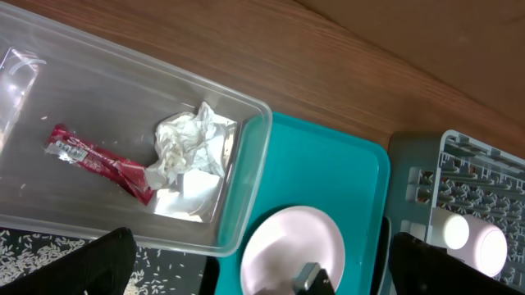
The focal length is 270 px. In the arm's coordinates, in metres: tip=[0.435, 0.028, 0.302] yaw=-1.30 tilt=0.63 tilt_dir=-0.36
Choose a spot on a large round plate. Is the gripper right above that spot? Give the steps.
Large round plate: pixel (296, 238)
Going straight down, the gripper lands at: (179, 180)
Offset right in the picture ≈ 0.190 m
Offset up in the picture ≈ -0.103 m
Picture right, in the arm's axes = (cos(yaw), sin(yaw)) = (cos(-1.30), sin(-1.30)) = (0.267, -0.964)
Picture up, in the arm's axes = (-sin(yaw), cos(yaw)) = (0.964, 0.267)
Move = offset right × picture right + offset up × picture up = 0.190 × (0.267, -0.964) + (-0.103) × (0.964, 0.267) = (-0.049, -0.211) m
Target = tip + move = (0.435, 0.028) + (-0.049, -0.211) = (0.386, -0.183) m
Length of the move = √((-0.049)² + (-0.211)²) = 0.217 m
Lined up (within 0.02 m)? 0.217 ≥ 0.02, so no
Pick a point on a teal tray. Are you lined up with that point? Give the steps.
Teal tray: pixel (326, 167)
Going straight down, the gripper lands at: (179, 180)
Offset right in the picture ≈ 0.252 m
Offset up in the picture ≈ 0.015 m
Picture right, in the arm's axes = (cos(yaw), sin(yaw)) = (cos(-1.30), sin(-1.30)) = (0.267, -0.964)
Picture up, in the arm's axes = (-sin(yaw), cos(yaw)) = (0.964, 0.267)
Move = offset right × picture right + offset up × picture up = 0.252 × (0.267, -0.964) + 0.015 × (0.964, 0.267) = (0.082, -0.239) m
Target = tip + move = (0.435, 0.028) + (0.082, -0.239) = (0.517, -0.211) m
Length of the move = √(0.082² + (-0.239)²) = 0.253 m
Lined up (within 0.02 m)? 0.253 ≥ 0.02, so no
